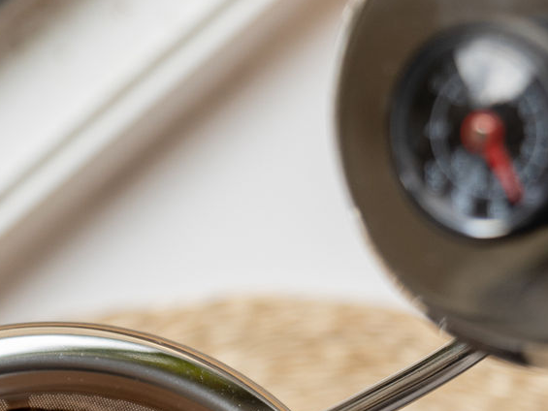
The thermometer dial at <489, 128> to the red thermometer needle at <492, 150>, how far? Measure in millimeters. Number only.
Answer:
4
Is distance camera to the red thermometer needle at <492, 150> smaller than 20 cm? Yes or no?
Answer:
no
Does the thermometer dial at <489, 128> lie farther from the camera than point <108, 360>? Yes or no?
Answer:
no
